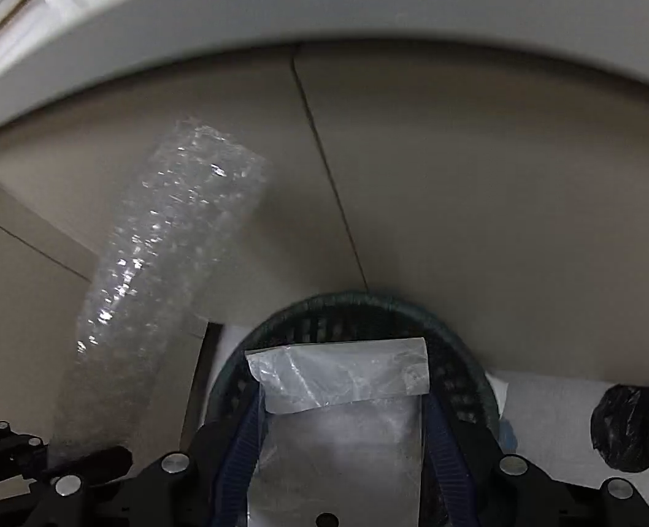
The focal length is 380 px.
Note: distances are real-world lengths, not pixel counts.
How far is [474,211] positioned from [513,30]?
5.68 inches

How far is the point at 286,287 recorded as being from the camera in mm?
468

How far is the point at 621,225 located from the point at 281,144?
216 millimetres

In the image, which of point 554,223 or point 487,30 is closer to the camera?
point 487,30

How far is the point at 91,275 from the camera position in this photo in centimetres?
52.3

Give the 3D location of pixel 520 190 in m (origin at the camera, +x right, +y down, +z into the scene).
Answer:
(0.110, -0.044, 0.192)

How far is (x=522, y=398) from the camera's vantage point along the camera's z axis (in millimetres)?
734

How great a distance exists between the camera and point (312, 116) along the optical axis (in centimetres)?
18.5

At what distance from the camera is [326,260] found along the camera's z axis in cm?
36.2

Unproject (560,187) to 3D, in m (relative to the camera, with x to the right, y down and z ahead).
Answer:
(0.129, -0.045, 0.177)

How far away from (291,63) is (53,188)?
0.315 meters

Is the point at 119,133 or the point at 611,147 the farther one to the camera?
the point at 119,133

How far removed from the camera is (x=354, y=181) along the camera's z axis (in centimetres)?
23.1

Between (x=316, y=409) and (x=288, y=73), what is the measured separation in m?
0.143

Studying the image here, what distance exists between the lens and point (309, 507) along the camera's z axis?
103mm

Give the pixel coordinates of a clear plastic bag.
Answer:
[340,451]

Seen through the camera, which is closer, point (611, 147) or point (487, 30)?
point (487, 30)

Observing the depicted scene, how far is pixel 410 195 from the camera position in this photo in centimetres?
23.0
